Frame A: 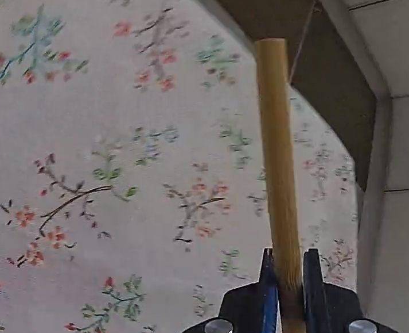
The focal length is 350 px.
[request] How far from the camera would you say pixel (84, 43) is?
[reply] Looks like 20.5 centimeters.
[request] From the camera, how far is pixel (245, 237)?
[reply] Roughly 29.0 centimeters.
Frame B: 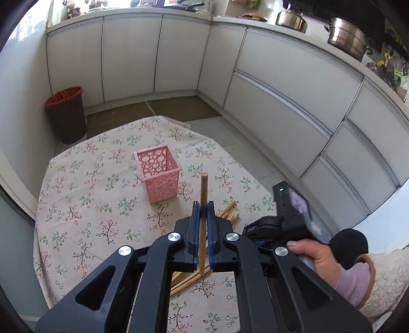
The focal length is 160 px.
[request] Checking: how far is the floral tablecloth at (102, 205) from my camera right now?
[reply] The floral tablecloth at (102, 205) sits about 30.4 centimeters away.
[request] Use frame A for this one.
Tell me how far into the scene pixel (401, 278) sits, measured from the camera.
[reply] That's 80.9 centimeters.
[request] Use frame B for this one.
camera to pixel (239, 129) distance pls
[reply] I'd say 110.9 centimeters.
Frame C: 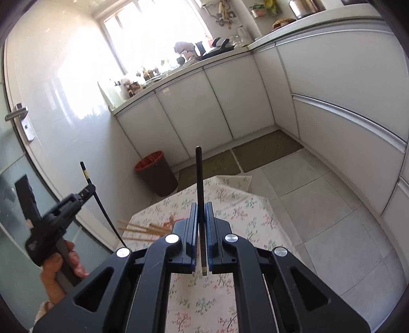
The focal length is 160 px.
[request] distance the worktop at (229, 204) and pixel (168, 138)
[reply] Around 92.1 centimeters, point to point.
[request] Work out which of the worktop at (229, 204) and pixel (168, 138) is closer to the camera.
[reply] It looks like the worktop at (229, 204) is nearer.
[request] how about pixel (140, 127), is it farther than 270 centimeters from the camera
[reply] No
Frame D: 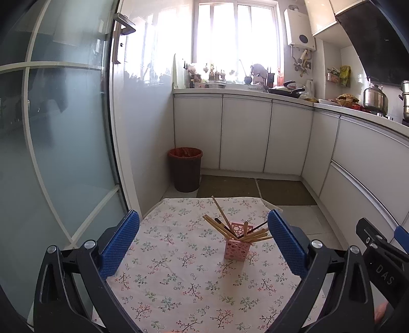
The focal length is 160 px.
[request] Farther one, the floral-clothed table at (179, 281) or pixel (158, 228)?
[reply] The farther one is pixel (158, 228).
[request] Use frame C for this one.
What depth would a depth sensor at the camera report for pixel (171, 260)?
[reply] Roughly 7.0 centimeters from the viewpoint.
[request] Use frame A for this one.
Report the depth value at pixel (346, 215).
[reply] It's 39.5 centimeters away.
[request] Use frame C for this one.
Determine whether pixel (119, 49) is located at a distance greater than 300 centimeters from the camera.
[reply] No
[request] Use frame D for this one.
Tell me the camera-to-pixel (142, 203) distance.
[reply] Close to 86.2 centimeters.
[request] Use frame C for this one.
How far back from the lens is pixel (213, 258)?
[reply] Approximately 7.0 centimeters.
